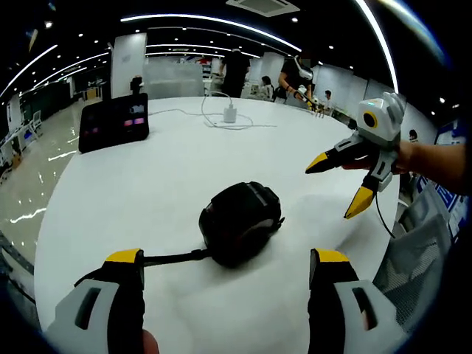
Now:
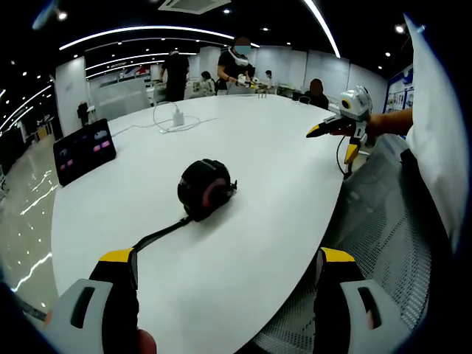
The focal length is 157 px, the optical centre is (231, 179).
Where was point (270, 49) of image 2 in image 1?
[332, 69]
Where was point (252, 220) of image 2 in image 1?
[286, 277]
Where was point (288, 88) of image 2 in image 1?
[343, 114]
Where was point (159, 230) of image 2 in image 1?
[164, 255]
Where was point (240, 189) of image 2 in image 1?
[284, 228]
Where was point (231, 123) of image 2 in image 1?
[286, 136]
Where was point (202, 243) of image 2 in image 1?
[212, 291]
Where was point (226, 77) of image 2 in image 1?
[286, 85]
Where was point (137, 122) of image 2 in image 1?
[184, 108]
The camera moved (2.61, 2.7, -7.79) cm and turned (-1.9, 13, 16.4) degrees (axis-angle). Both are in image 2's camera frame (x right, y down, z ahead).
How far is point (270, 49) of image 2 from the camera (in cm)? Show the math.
Match in image 1: (332, 69)
Lens distortion: too large to triangulate
Depth: about 433.7 cm
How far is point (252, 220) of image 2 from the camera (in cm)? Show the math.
Match in image 1: (286, 277)
Lens distortion: too large to triangulate
Depth: about 25.1 cm
